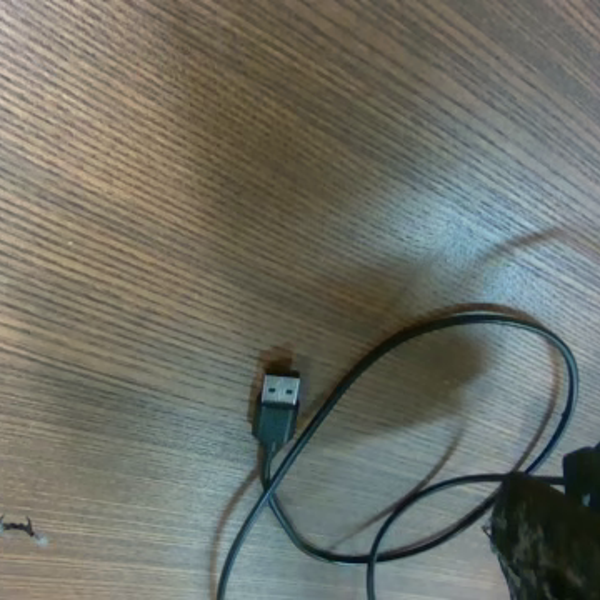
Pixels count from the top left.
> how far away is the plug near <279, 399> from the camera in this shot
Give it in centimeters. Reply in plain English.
In camera coordinates, the plug near <279, 399> has a depth of 19 cm.
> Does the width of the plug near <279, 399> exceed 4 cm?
nope
